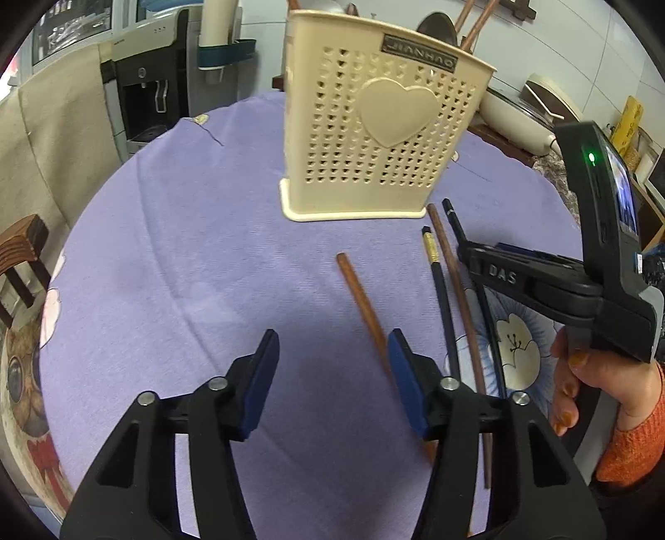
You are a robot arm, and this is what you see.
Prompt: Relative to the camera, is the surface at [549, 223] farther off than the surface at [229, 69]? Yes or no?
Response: no

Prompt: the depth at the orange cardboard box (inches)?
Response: I can't spot any orange cardboard box.

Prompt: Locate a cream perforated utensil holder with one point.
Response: [374, 141]

